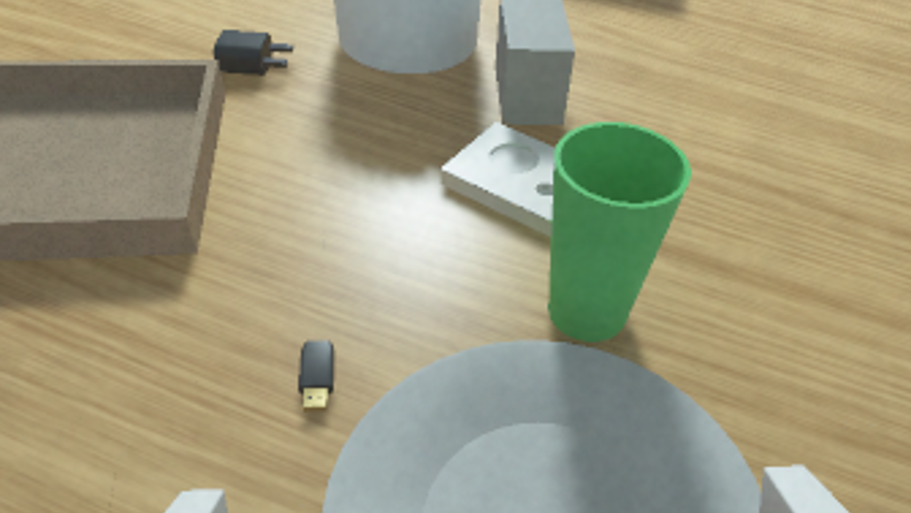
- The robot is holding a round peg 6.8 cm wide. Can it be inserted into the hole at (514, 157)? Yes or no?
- No.
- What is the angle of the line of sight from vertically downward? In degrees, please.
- 46°.
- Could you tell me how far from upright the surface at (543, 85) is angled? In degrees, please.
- 0°.
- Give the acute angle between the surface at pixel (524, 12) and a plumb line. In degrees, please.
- 90°.
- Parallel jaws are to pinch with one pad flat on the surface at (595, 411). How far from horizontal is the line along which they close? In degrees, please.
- 70°.
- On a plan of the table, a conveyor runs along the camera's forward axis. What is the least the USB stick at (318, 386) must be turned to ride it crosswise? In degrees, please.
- 86°.
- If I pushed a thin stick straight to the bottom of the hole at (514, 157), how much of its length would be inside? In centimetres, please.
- 0.4 cm.
